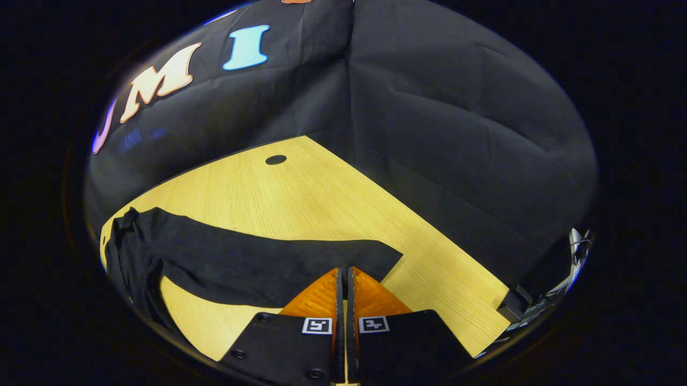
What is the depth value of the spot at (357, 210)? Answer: Approx. 259 mm
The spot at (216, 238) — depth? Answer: Approx. 208 mm
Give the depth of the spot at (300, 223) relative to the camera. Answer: Approx. 240 mm
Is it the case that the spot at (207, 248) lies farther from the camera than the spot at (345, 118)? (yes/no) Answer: No
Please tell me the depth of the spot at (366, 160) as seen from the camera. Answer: Approx. 831 mm
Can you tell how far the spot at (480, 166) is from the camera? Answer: Approx. 425 mm
